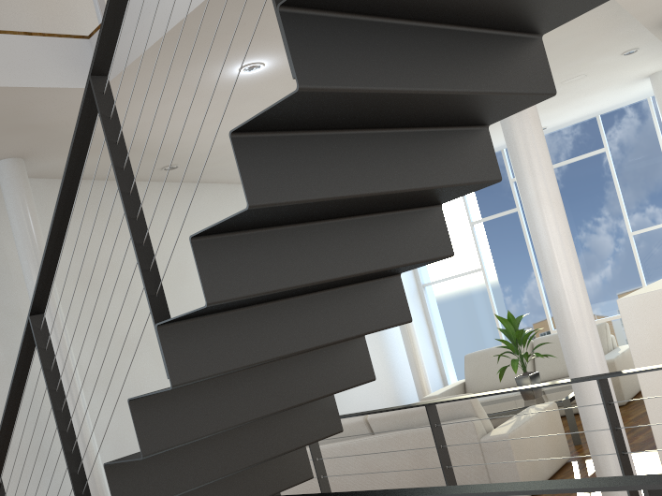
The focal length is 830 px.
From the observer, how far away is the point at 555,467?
425 centimetres

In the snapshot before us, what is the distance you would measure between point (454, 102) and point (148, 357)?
13.0 ft

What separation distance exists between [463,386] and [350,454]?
2.71 m

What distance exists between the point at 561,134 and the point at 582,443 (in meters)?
4.13

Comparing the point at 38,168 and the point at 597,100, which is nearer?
the point at 38,168

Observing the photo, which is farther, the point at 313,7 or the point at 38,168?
the point at 38,168

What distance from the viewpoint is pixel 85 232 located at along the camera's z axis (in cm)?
541

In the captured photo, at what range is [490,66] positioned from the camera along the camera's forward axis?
206 cm

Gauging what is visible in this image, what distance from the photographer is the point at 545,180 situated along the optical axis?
10.2ft

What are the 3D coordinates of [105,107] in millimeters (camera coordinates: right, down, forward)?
(-577, -359, 2205)

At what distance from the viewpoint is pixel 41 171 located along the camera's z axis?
5100mm

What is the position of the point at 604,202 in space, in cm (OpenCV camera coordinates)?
(267, -45, 799)

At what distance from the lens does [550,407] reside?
4.41 m

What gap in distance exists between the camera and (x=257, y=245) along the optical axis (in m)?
2.08

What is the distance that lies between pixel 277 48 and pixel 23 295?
6.97 feet

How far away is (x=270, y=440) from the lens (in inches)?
112

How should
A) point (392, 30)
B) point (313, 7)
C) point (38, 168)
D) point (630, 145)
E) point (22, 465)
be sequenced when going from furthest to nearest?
1. point (630, 145)
2. point (38, 168)
3. point (22, 465)
4. point (392, 30)
5. point (313, 7)

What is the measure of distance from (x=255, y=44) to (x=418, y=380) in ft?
15.7

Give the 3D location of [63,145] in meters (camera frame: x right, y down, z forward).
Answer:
(-1.46, -0.56, 4.70)

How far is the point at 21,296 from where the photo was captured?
4877mm

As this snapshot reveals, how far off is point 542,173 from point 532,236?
0.79ft

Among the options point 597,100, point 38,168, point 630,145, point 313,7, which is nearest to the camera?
point 313,7

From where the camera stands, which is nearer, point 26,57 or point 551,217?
point 551,217
